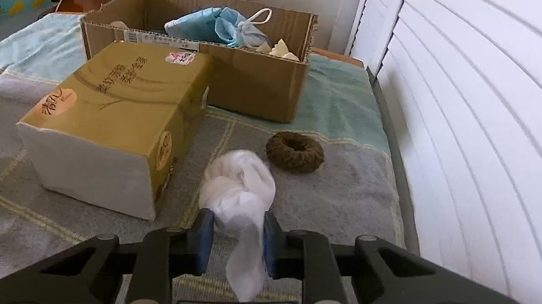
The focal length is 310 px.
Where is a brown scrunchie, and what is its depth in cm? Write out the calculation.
Location: (290, 157)
Opposite edges: (266, 145), (323, 160)
Size in pixels = sqrt((323 - 266)**2 + (160 - 145)**2) = 59 px
Physical size ~ 4.3 cm
Depth = focal length * physical size / size in pixels = 310 * 4.3 / 59 = 22.6 cm
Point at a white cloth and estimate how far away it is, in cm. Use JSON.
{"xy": [237, 187], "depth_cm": 13.6}
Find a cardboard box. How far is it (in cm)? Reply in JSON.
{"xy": [104, 140], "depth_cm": 15.5}
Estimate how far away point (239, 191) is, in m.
0.134
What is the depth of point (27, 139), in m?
0.163
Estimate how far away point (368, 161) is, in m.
0.245
